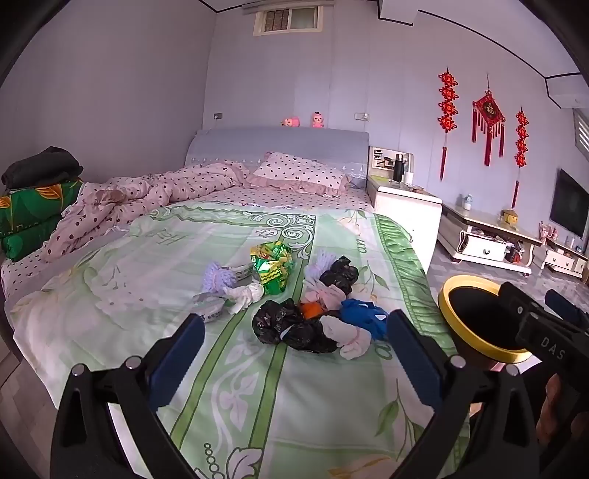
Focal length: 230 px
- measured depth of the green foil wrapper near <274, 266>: 42.1 centimetres
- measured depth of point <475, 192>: 201.1 centimetres
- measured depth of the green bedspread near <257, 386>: 22.8 centimetres
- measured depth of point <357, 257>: 57.3 centimetres
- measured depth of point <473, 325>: 40.3 centimetres
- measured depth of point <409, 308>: 38.4 centimetres
